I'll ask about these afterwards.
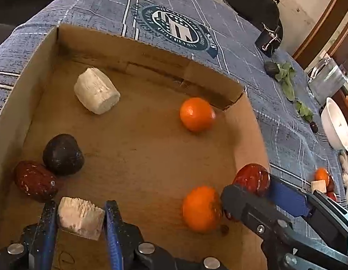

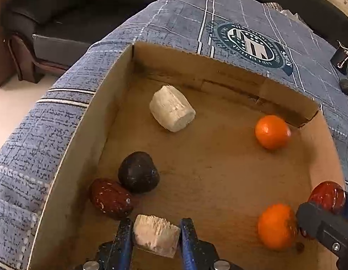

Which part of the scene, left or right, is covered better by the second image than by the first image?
left
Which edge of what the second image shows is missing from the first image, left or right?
left
